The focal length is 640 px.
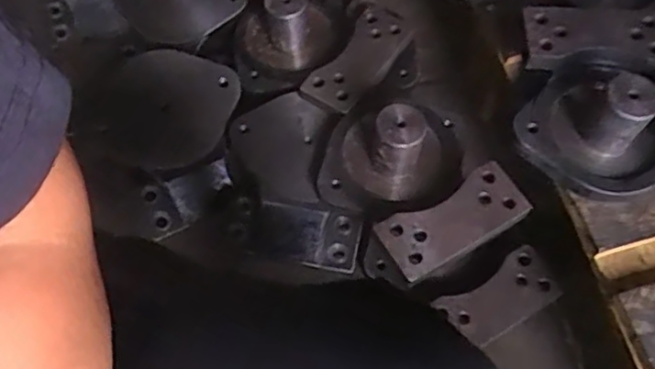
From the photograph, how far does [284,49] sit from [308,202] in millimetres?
212

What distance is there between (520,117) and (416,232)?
153mm

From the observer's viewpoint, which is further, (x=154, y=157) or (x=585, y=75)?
(x=154, y=157)

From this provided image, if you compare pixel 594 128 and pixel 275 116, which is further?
pixel 275 116

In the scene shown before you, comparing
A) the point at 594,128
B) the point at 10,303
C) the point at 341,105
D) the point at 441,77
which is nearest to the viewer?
the point at 10,303

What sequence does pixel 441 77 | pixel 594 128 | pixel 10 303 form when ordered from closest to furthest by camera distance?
pixel 10 303 < pixel 594 128 < pixel 441 77

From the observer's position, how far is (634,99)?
566mm

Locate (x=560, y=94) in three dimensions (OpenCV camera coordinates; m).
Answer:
(0.229, -0.089, 0.625)

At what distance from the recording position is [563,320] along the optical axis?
0.66 m

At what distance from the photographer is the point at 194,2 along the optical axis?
0.80 m

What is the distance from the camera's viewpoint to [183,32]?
791mm

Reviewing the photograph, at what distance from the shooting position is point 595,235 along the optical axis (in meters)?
0.59

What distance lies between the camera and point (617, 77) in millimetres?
579

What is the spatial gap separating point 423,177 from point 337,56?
0.25 meters

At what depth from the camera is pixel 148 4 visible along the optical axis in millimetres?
812

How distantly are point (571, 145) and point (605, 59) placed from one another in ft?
0.32

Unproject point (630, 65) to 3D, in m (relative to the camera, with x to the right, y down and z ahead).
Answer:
(0.297, -0.116, 0.625)

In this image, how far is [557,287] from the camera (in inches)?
25.90

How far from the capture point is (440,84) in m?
0.82

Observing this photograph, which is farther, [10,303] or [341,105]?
[341,105]

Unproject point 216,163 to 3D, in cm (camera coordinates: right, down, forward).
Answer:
(-12.5, -2.3, 71.5)

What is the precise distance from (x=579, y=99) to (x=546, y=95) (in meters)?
0.03

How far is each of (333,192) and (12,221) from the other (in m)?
0.48
